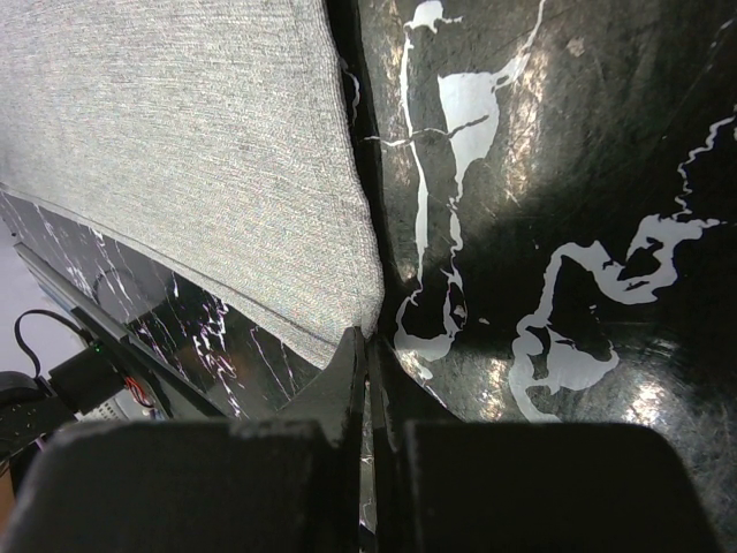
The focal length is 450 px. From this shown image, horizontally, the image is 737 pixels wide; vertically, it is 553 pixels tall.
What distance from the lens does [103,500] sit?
31mm

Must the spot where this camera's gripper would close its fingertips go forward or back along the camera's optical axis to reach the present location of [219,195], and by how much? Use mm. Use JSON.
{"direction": "forward", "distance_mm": 21}

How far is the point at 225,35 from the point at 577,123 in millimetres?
98

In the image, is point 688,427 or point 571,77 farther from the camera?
point 688,427

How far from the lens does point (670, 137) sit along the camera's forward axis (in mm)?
70

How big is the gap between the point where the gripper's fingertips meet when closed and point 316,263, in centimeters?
3.1

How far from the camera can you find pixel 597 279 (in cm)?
9.0

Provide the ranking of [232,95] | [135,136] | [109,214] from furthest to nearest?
[109,214], [135,136], [232,95]

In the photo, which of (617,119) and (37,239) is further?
(37,239)

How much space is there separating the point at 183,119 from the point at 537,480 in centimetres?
16.8

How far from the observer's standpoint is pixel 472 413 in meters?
0.141

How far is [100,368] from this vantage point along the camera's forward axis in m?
0.494

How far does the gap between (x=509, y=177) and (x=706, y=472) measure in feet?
0.255

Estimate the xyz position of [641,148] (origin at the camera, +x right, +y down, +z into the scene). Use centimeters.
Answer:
(4.4, -2.2, 7.3)

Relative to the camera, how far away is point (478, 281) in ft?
0.365

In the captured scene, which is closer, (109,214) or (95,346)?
(109,214)

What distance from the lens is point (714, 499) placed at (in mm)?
100

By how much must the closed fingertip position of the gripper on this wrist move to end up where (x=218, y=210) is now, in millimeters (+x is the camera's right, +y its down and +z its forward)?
(-59, -47, 28)

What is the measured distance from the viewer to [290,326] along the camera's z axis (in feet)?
0.607

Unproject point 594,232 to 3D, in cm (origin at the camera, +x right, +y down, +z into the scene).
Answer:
(4.2, -0.9, 8.6)

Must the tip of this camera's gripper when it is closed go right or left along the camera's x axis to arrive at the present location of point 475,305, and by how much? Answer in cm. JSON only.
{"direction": "right", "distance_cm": 2.8}

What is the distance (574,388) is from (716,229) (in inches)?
2.01

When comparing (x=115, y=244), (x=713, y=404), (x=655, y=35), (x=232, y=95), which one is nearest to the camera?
(x=655, y=35)

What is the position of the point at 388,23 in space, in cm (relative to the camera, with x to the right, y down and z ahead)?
(0.3, -5.2, 9.1)

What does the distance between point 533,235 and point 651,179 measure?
0.025 meters

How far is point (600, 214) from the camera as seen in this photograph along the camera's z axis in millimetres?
83

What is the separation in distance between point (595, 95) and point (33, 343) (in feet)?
2.976
